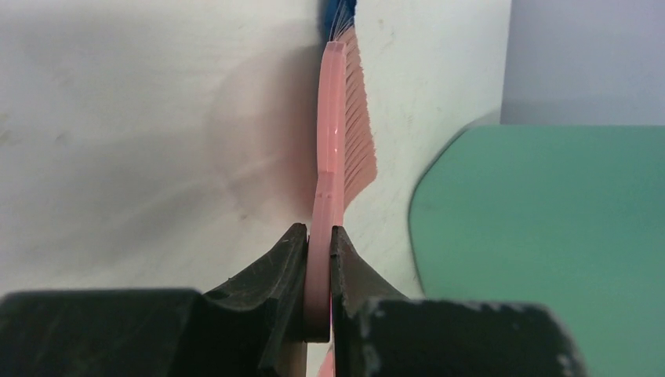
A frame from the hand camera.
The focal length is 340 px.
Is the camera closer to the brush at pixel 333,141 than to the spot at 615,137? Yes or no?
yes

